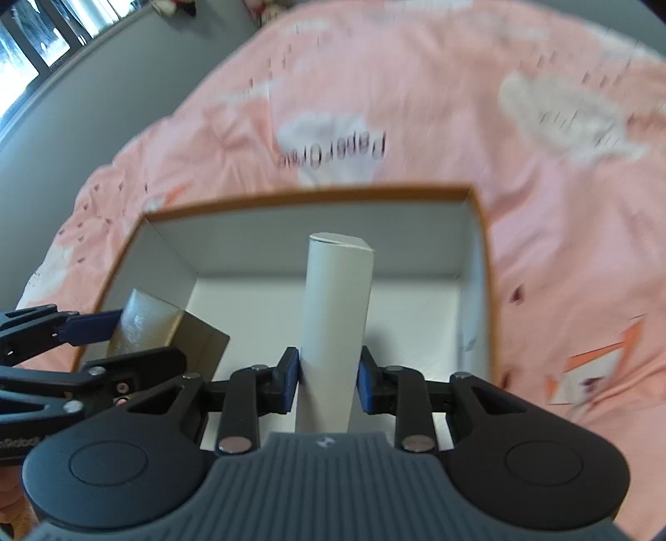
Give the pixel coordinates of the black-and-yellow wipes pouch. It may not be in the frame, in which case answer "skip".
skip
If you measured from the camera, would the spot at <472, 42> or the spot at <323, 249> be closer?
the spot at <323, 249>
